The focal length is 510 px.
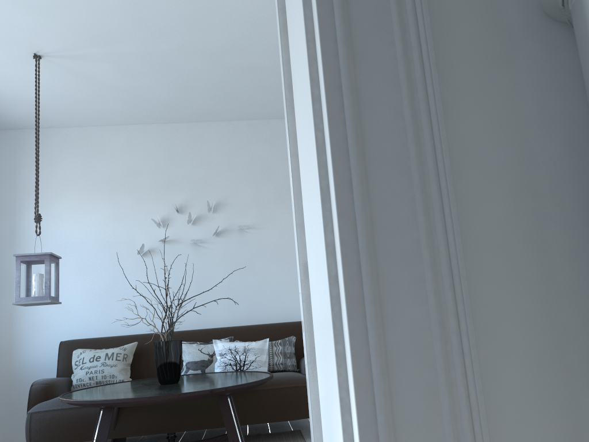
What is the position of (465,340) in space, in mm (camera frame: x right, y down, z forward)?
(233, 150, 697)

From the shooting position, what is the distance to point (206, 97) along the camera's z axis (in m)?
4.45

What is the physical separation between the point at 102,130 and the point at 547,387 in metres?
4.79

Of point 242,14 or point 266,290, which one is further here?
point 266,290

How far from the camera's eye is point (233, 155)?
4917 mm

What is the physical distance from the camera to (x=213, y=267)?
4.70 metres

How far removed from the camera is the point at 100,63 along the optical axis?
376 cm

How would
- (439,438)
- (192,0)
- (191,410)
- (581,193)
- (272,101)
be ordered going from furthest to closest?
(272,101)
(191,410)
(192,0)
(581,193)
(439,438)

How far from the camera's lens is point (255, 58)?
388cm

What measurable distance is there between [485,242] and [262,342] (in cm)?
350

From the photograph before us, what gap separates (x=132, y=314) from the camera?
4.55m

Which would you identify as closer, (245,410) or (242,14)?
(242,14)

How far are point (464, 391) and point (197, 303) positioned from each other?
4114 millimetres

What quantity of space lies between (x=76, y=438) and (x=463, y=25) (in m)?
3.56

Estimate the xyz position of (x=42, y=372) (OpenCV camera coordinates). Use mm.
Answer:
(-2172, 1225, 4392)

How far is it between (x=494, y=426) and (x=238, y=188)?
168 inches

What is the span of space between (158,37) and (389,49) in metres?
3.11

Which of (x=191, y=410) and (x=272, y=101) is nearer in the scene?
(x=191, y=410)

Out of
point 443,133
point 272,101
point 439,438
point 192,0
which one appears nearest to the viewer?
point 439,438

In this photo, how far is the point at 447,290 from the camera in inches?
28.0

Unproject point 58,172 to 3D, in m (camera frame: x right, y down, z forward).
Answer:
(-2.19, -0.53, 4.73)

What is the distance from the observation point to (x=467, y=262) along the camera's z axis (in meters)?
0.78

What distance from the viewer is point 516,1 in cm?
88
